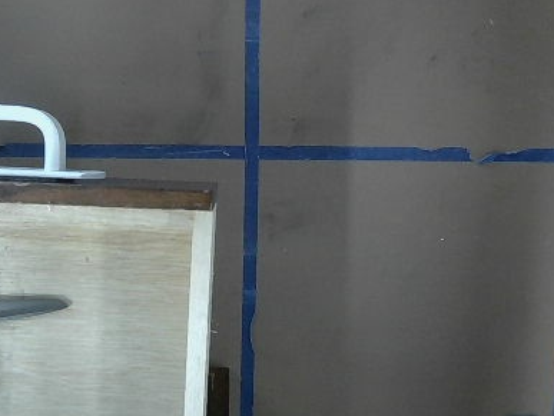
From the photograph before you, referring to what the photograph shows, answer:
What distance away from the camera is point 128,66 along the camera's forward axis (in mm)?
453

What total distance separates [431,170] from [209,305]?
220mm

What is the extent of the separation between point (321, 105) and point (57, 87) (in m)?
0.185

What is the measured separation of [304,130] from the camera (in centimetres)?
46.8

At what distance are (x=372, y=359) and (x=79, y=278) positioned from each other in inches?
9.68

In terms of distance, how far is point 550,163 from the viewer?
1.577ft

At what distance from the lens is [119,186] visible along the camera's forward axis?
291 mm

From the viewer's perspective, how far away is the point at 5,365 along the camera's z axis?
357 millimetres

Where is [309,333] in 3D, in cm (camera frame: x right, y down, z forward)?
(2.4, 9.4, 50.0)

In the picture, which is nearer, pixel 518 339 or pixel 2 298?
pixel 2 298

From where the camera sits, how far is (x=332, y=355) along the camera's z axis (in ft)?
1.654

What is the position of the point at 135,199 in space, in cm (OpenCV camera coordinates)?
(-6.2, -0.4, 28.8)

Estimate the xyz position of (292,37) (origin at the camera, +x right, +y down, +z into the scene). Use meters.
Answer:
(0.011, -0.118, 0.455)

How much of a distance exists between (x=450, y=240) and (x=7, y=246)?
0.997ft

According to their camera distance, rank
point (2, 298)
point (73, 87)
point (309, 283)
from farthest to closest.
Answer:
point (309, 283) > point (73, 87) > point (2, 298)

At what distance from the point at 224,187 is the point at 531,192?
0.727ft

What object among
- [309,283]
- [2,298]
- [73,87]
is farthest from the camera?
[309,283]

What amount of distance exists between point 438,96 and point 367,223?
4.07 inches

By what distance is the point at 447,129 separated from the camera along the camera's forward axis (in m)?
0.473

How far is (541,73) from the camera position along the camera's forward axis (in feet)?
1.532

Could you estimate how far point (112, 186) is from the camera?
29.1 cm

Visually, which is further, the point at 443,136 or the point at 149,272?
the point at 443,136

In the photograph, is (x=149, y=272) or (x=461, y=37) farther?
(x=461, y=37)
